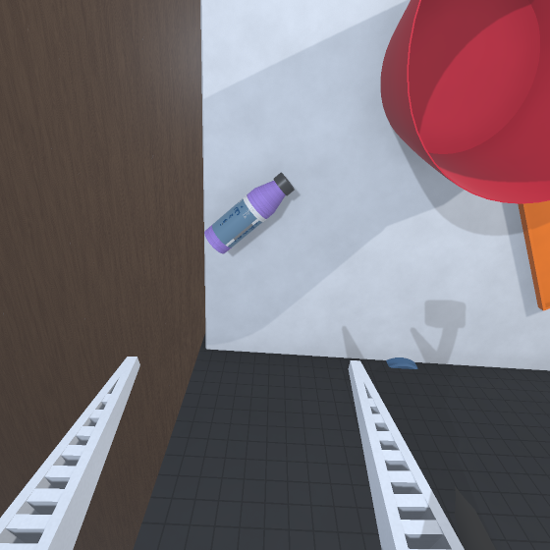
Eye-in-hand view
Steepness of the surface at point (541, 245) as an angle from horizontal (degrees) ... 0°
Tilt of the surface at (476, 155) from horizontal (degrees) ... 80°
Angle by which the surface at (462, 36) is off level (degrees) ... 0°
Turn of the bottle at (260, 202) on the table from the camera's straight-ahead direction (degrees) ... 50°
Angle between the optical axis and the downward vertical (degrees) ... 25°
